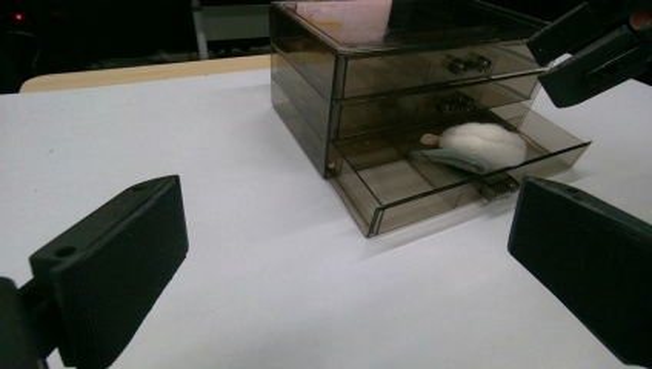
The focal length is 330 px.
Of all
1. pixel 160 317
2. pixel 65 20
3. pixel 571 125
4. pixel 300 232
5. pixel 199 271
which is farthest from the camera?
pixel 65 20

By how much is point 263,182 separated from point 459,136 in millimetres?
159

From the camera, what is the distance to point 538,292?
0.210 metres

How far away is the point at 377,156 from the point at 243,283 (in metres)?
0.153

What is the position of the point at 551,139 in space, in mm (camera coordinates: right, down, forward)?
(219, -44, 322)

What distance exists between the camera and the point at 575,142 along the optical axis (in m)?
0.302

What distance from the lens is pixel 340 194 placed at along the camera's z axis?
0.851 feet

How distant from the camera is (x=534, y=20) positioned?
30.0cm

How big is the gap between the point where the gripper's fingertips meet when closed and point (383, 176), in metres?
0.176

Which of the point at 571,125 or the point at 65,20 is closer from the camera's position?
the point at 571,125

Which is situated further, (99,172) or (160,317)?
(99,172)

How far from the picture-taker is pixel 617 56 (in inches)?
6.56

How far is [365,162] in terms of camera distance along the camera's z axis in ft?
0.937

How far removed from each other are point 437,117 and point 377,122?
0.063 m

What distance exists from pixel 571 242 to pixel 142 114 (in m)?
0.353

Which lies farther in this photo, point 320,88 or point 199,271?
point 320,88

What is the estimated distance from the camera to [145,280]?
70 millimetres

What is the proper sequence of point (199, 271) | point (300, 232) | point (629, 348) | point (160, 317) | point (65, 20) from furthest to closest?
point (65, 20) > point (300, 232) > point (199, 271) > point (160, 317) > point (629, 348)

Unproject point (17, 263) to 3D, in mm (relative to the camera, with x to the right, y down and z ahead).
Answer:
(-180, 46, 194)

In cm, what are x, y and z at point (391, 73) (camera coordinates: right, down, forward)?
(4.6, -7.9, 23.5)

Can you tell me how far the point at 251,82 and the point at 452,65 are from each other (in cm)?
23.8

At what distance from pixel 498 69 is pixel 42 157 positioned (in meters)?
0.383

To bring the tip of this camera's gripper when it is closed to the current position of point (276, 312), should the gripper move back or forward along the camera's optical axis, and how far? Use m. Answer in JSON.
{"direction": "forward", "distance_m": 0.074}

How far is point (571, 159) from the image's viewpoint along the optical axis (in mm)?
299

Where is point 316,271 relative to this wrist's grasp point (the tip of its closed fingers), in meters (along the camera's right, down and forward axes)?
(-0.016, 0.052, 0.097)

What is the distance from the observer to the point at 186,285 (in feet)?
0.633

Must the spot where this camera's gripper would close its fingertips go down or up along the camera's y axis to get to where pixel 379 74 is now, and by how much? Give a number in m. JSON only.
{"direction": "up", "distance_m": 0.078}
